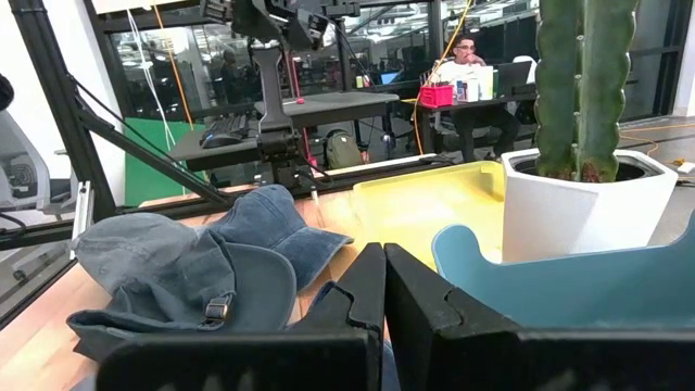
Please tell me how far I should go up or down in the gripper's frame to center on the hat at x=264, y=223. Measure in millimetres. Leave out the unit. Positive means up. -145
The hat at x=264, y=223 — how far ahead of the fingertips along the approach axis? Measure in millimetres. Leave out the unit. 339
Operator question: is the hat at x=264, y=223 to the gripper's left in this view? Yes.
